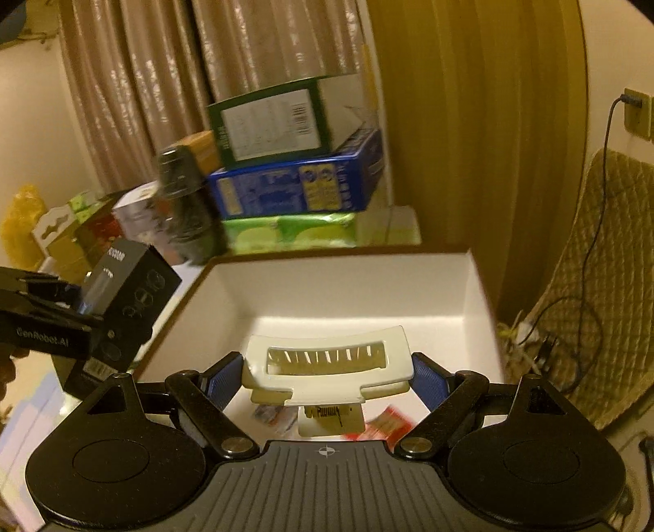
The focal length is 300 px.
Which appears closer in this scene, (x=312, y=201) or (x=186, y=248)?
(x=312, y=201)

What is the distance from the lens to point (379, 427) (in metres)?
0.275

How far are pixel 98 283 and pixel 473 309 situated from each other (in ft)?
1.224

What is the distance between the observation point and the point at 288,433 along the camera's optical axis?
29.1 centimetres

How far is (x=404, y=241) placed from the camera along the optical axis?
56.0cm

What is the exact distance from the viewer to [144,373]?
275mm

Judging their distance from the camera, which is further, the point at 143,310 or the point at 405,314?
the point at 405,314

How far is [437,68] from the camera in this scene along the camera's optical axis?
46.7 centimetres

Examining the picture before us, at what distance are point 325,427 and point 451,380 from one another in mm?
65

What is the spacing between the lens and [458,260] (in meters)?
0.334

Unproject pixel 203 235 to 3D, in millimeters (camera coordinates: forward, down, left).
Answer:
(581, -97, 247)

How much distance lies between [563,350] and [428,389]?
71.3 centimetres

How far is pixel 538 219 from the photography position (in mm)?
631

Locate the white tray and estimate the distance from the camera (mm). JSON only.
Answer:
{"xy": [478, 294], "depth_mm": 290}

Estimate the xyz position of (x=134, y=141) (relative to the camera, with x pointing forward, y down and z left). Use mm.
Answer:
(1388, -826, 1108)

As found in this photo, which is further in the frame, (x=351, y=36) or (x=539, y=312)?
(x=351, y=36)

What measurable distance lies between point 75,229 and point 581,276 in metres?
1.751

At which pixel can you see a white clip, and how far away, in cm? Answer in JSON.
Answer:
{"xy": [327, 368], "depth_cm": 13.6}

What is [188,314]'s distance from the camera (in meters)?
0.356
